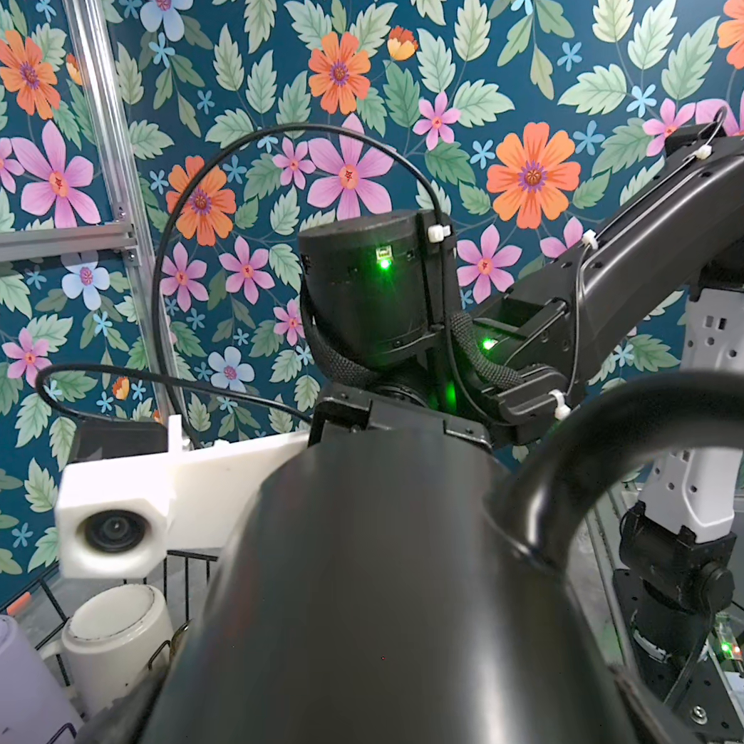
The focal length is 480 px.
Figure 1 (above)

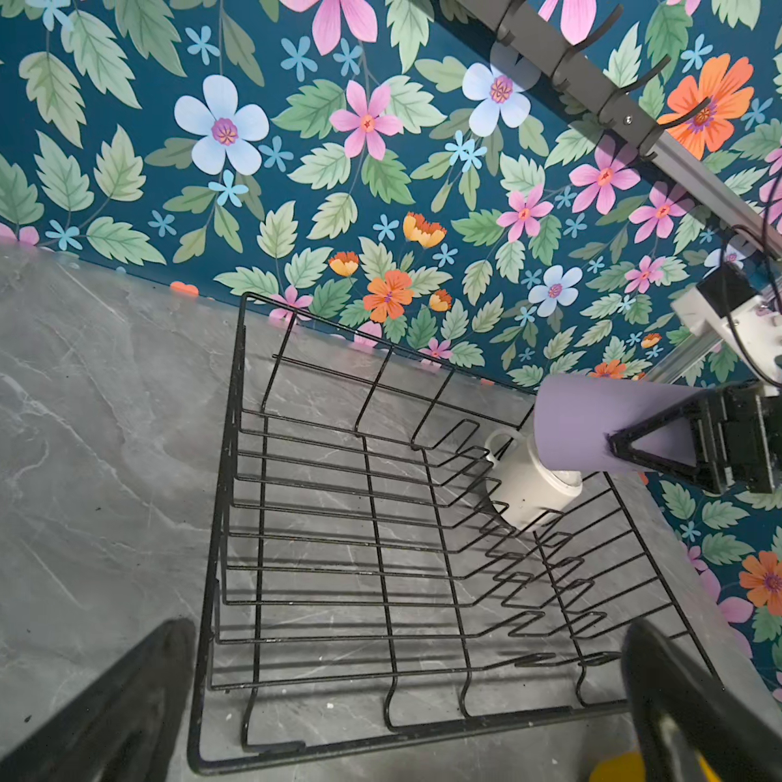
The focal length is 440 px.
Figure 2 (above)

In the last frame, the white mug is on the right.
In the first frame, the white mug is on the left.
